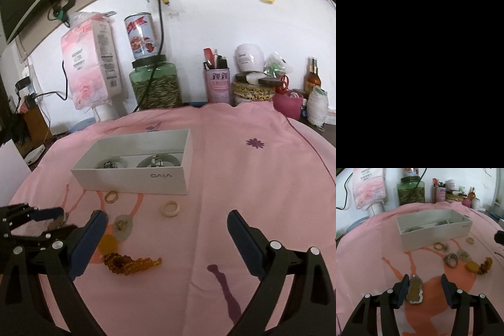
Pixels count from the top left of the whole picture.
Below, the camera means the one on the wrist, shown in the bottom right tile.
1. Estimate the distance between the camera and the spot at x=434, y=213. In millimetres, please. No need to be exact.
Depth: 221 mm.
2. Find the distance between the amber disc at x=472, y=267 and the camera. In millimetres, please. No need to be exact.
Maybe 123 mm.
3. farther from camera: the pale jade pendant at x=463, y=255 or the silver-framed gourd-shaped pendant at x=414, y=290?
The pale jade pendant.
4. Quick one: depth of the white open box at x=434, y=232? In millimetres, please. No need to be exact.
154 mm from the camera.
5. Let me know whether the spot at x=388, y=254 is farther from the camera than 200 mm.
no
